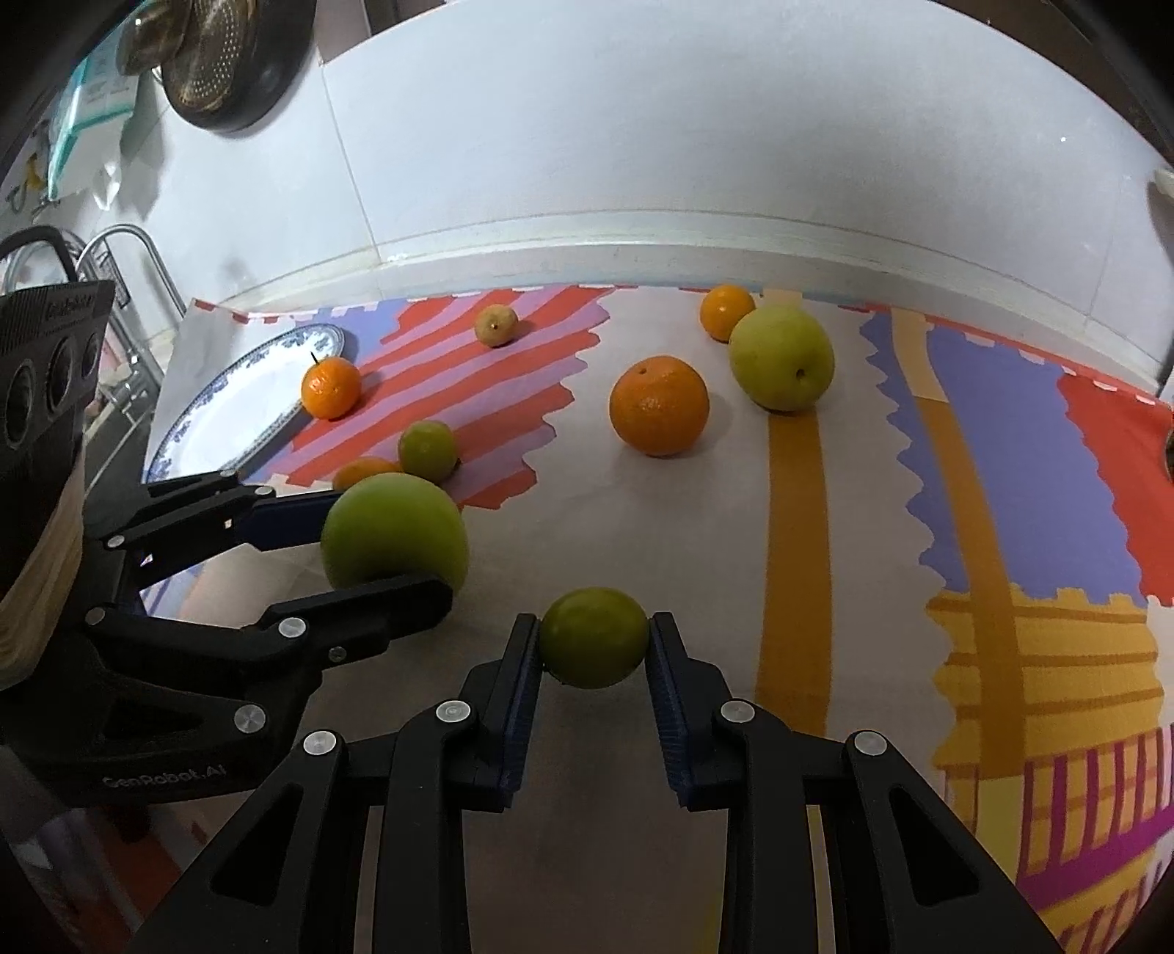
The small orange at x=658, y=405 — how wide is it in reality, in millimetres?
I'd estimate 40 millimeters.

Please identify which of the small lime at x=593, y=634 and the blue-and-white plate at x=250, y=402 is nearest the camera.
The small lime is in front.

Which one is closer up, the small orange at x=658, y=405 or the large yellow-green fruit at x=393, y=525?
The large yellow-green fruit is closer.

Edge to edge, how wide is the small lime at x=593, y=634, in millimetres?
Just about 27 millimeters.

